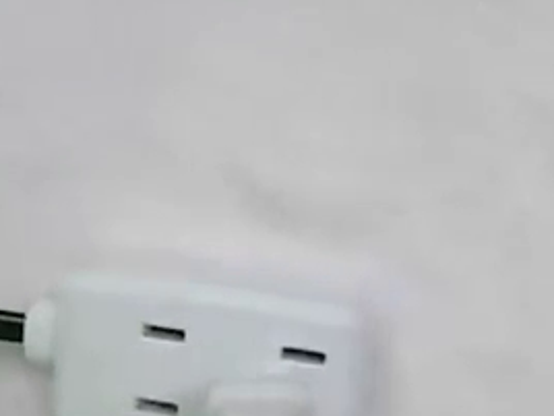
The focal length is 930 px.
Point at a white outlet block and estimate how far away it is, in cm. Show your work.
Pixel: (135, 348)
Endpoints: (29, 357), (362, 390)
Size in pixels = √((362 - 29)² + (390 - 357)²) = 335 px
Physical size ≈ 6.2 cm
Distance from the camera = focal length × physical size / size in pixels = 930 × 6.2 / 335 = 17.2 cm
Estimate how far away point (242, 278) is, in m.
0.170
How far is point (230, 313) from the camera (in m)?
0.161
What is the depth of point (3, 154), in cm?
17.4
